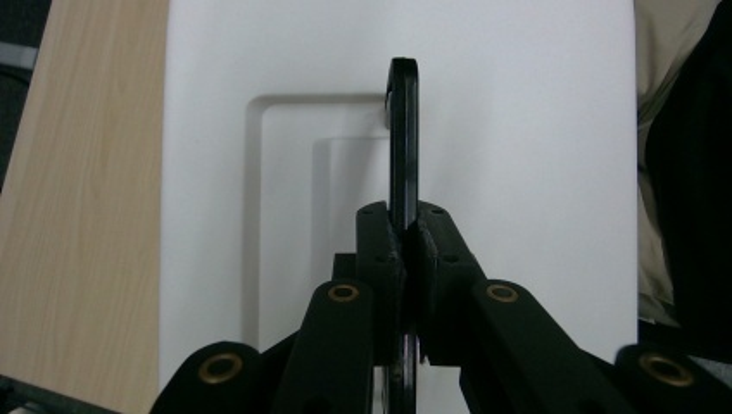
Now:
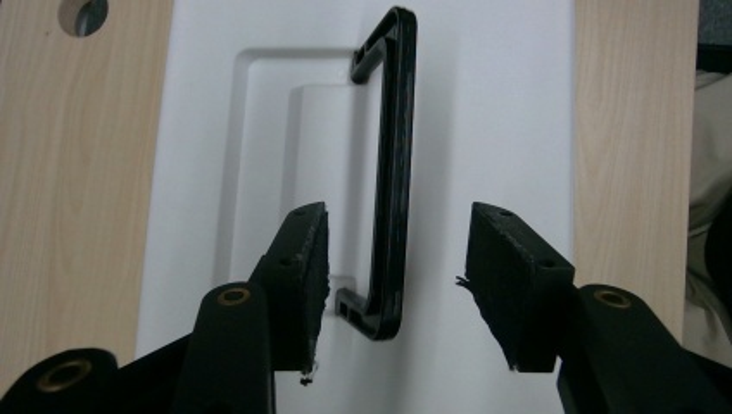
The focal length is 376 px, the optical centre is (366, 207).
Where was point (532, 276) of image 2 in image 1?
on the gripper
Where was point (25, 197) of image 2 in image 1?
[92, 37]
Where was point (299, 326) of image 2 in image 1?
on the gripper
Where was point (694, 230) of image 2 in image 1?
[642, 124]
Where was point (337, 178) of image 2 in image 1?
out of view
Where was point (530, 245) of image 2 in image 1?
on the gripper
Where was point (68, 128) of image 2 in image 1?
out of view
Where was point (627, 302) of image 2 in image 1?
on the gripper
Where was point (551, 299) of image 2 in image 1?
on the gripper
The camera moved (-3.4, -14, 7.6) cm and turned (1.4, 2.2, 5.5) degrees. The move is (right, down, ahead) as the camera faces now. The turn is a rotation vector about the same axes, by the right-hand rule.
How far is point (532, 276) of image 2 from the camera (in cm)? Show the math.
Match in image 1: it moves with the camera, so can't triangulate
Depth ≈ 7.1 cm
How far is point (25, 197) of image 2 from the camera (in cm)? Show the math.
Match in image 1: (92, 37)
Lens distortion: small
Without the rotation = (92, 37) rotated by (-1.4, -2.2, -5.5) degrees = (57, 71)
Shift in y = 71 - 197 = -126 px
Pixels from centre = 71 - 207 = -136 px
Depth = (focal length · move down - pixels from centre · move ahead) / shift = (376 · (-14) - (-136) · 7.6) / (-126) = (-5264 - (-1033.6)) / (-126) = -4230.4 / (-126) = 33.6 cm
